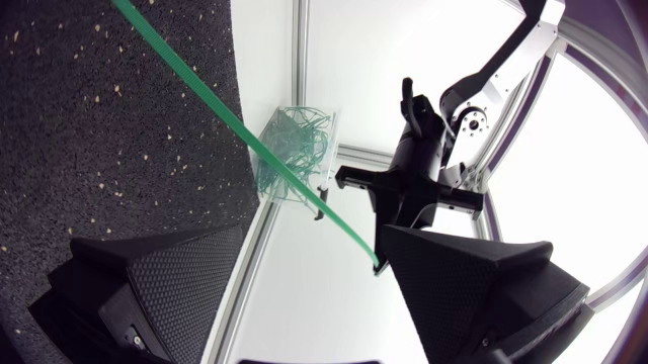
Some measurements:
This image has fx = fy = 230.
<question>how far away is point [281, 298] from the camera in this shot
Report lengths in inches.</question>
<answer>~21.0 inches</answer>
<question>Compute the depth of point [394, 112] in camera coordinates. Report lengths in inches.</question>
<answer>~29.1 inches</answer>
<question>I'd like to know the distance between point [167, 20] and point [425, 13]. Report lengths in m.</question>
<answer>~0.627 metres</answer>
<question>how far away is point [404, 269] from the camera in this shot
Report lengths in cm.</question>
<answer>~9.1 centimetres</answer>
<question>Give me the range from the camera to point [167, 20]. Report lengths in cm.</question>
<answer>~15.3 centimetres</answer>
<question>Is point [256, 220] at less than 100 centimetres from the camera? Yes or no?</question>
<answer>yes</answer>
